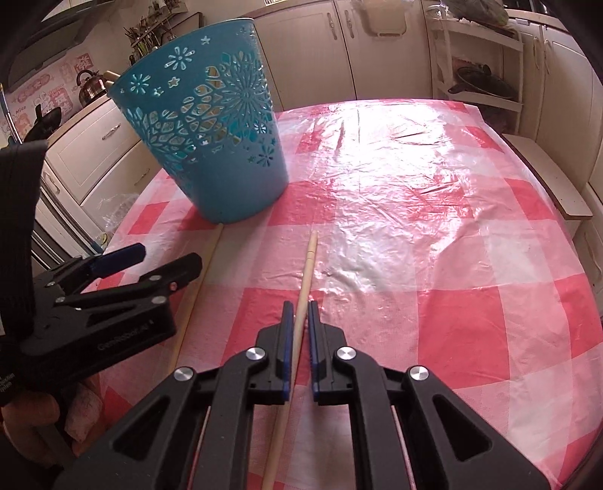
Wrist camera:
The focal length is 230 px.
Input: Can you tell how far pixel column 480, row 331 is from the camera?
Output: 92 mm
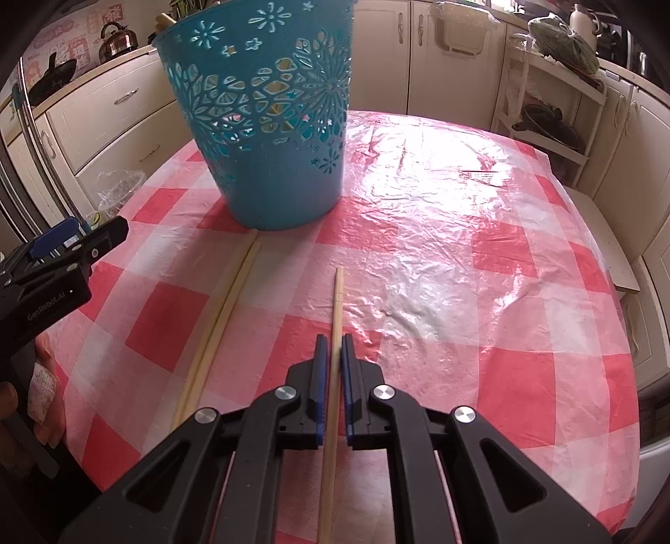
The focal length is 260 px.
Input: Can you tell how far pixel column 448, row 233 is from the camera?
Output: 175 mm
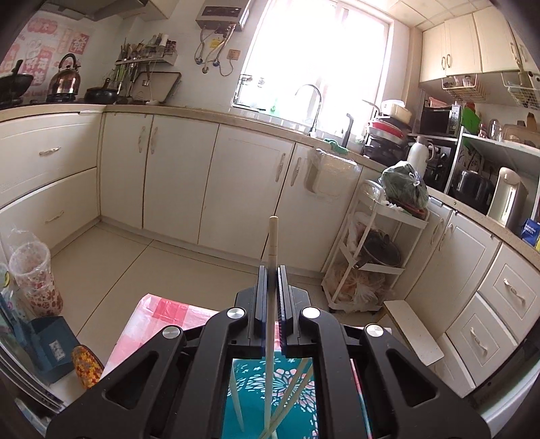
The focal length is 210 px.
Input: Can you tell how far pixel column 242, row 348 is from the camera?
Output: 65 mm
